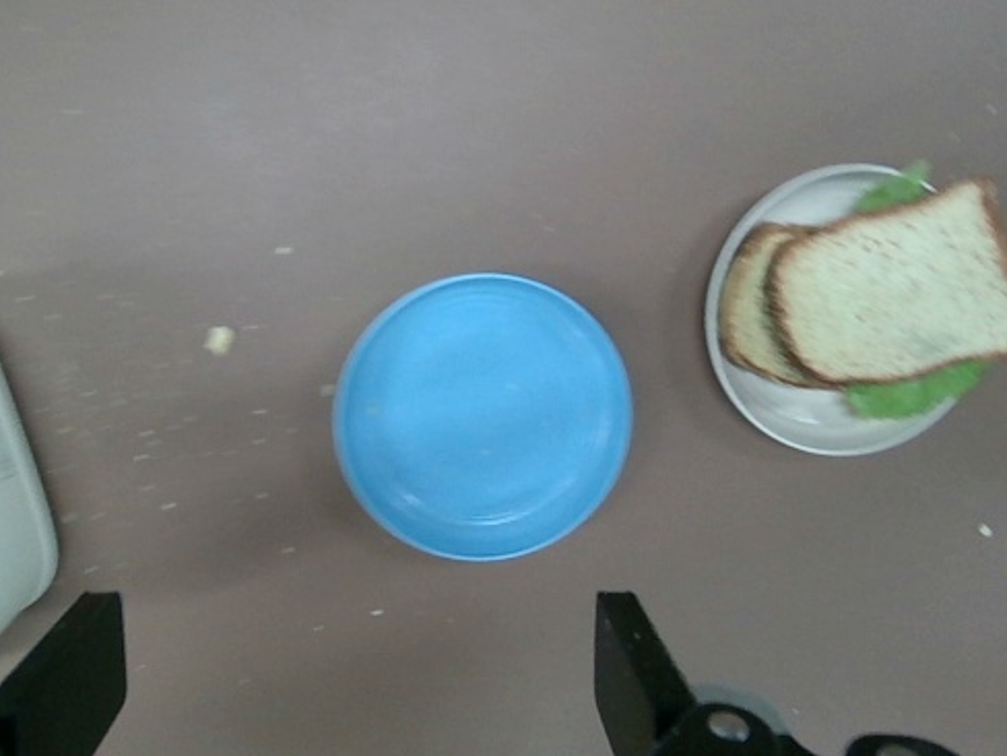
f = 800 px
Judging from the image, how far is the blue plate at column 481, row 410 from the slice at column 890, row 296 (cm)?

~27.1 cm

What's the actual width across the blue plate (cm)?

~20.0 cm

